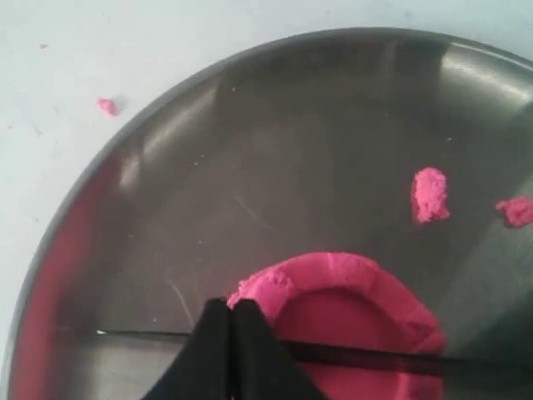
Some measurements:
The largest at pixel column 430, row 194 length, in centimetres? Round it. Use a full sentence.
A ruler laid along the largest at pixel column 430, row 194 would read about 2 centimetres.
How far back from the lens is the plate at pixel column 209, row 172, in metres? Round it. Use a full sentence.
The distance between the lens and the plate at pixel column 209, row 172 is 0.19 metres.
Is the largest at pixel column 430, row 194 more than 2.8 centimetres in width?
Nope.
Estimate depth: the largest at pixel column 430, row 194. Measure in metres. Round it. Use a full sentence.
The largest at pixel column 430, row 194 appears at a camera distance of 0.19 metres.
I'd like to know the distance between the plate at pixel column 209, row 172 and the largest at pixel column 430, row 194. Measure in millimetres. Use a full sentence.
A straight line from the plate at pixel column 209, row 172 to the largest at pixel column 430, row 194 would be 87 millimetres long.
